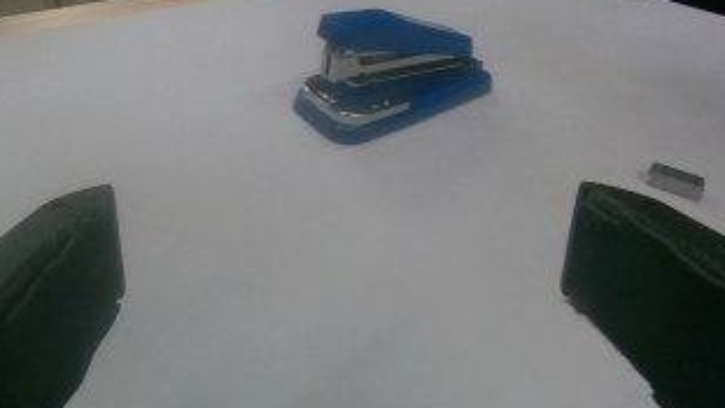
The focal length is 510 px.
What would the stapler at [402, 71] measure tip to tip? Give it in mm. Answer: 112 mm
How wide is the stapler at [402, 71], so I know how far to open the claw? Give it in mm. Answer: 70 mm
